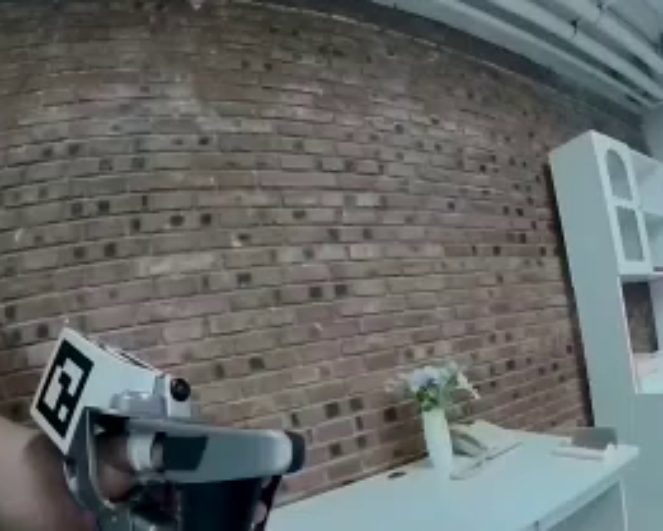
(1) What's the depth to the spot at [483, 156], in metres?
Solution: 1.562 m
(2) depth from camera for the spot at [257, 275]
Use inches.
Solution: 46.8 in
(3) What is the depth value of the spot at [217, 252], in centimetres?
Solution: 117.8 cm
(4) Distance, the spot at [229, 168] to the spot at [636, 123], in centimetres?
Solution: 262.0 cm
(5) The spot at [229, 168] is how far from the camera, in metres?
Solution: 1.247 m
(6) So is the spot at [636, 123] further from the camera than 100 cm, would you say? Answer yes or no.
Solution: yes
